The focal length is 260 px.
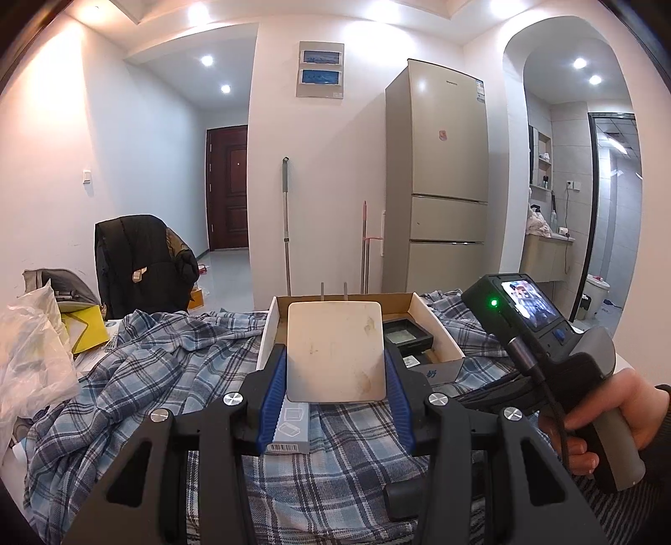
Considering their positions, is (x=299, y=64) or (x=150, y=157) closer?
(x=299, y=64)

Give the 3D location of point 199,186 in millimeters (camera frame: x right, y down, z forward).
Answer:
(-2203, -1568, 3568)

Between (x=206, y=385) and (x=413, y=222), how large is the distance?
4.193 feet

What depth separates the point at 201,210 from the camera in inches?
148.30

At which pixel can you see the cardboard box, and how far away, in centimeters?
[444,336], 32.5 centimeters

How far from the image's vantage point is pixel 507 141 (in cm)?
127.0

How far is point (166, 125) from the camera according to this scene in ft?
7.09

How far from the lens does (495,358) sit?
0.32m

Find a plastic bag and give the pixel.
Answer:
[29,356]

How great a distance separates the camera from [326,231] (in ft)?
5.70

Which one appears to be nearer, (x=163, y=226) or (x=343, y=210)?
(x=163, y=226)

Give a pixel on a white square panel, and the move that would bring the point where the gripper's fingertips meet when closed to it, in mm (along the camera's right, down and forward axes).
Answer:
(336,352), offset (1, -3, -15)

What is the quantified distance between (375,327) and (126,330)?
0.42 metres

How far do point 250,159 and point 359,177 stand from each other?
2.463 ft

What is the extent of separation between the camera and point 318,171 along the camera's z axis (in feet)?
5.27

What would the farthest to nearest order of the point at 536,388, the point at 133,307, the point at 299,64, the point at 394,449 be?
the point at 299,64 > the point at 133,307 > the point at 394,449 > the point at 536,388

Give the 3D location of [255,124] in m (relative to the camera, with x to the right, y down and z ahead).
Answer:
(-0.538, -1.064, 1.435)

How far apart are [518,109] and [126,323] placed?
7.534 feet

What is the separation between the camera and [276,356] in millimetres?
106

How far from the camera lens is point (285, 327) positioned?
1.315 feet

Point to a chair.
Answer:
[143, 259]
